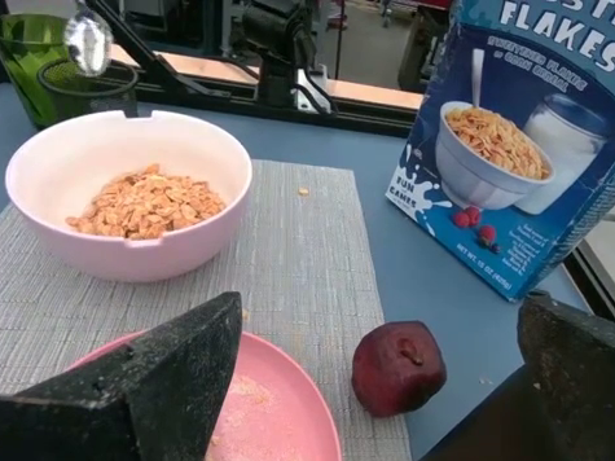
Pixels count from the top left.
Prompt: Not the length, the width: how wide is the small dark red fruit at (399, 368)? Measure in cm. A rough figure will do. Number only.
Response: 7

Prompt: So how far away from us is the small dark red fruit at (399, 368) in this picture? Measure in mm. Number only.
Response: 272

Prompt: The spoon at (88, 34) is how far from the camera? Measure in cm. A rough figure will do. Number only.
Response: 45

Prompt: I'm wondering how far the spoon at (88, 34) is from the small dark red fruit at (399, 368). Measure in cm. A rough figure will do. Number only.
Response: 47

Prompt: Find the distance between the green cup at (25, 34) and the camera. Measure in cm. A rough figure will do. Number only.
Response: 46

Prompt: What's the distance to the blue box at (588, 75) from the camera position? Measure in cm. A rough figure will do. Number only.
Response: 32

